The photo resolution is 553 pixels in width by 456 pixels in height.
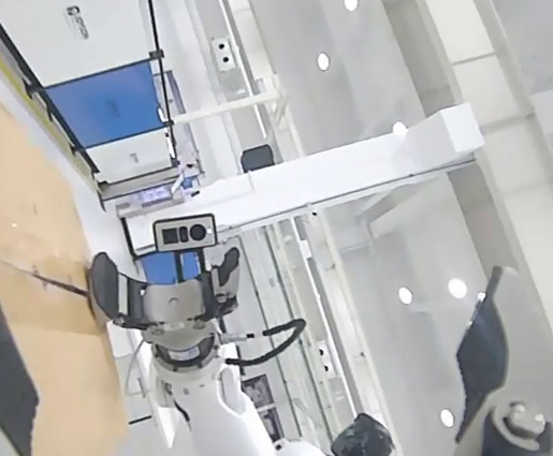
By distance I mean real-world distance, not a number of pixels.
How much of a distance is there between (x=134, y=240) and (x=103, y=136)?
1.849 m

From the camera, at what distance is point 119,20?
338.2cm

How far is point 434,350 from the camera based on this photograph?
6.733 meters

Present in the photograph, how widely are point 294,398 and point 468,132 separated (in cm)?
395.1

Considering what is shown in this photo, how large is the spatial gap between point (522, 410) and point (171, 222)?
464 millimetres

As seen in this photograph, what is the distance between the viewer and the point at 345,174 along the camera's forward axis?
5.976 m

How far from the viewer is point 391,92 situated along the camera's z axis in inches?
244.19

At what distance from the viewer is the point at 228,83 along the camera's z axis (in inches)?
272.55

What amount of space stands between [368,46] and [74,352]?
646.6cm

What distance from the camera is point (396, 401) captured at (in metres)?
6.737

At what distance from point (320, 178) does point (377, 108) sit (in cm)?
118.1

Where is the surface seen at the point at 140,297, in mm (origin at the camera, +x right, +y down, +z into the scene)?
(-121, 62, 449)

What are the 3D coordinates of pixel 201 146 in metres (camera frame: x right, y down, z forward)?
(-0.973, -1.071, 6.710)

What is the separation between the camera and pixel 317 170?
5.991 m

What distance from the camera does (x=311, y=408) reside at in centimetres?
684.4

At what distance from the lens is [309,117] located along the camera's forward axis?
7.105m

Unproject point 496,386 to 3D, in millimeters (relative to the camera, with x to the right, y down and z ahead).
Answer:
(41, 30, 98)
